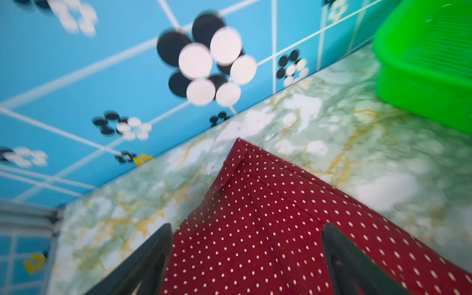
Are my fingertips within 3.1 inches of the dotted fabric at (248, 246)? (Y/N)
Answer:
N
